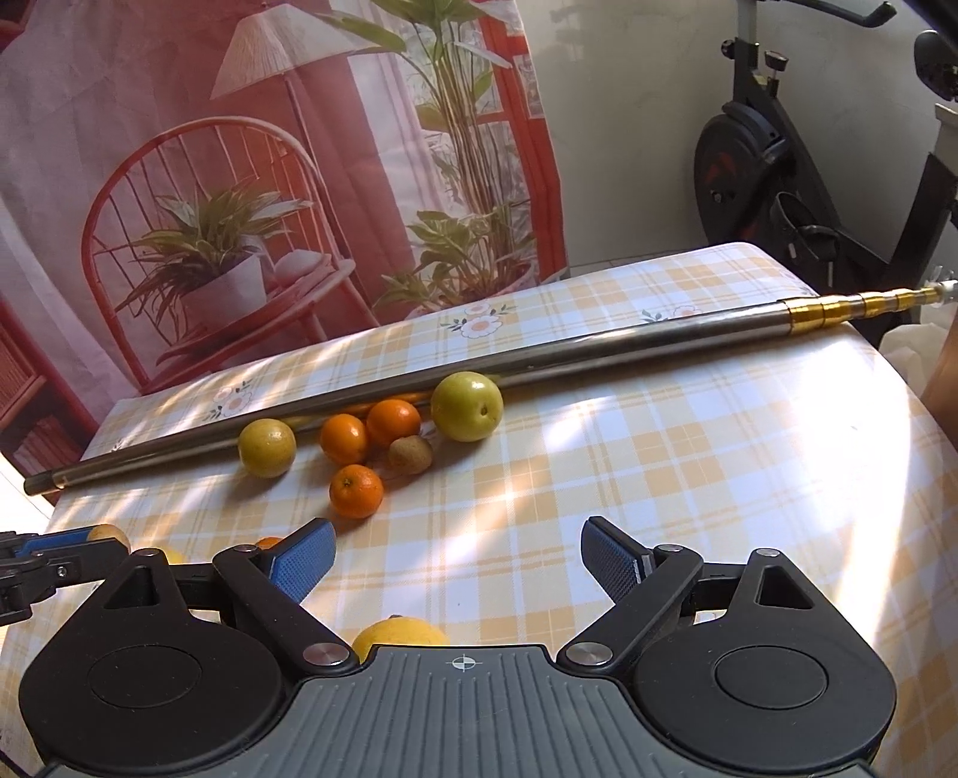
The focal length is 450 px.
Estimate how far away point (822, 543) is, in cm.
18.4
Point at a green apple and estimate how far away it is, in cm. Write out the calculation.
Pixel: (467, 401)
Endpoints: (430, 406), (503, 406)
Size in pixels = 503 - 430 = 73 px
Actual size ≈ 4.8 cm
Depth = focal length * actual size / size in pixels = 450 * 4.8 / 73 = 29.6 cm
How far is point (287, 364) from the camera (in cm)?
47.0
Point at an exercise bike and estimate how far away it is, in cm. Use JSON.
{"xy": [760, 187], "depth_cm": 74.1}
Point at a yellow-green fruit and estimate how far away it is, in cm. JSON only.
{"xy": [267, 444], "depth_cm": 31.8}
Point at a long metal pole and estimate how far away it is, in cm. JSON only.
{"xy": [537, 363], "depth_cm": 31.9}
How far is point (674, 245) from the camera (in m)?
1.271
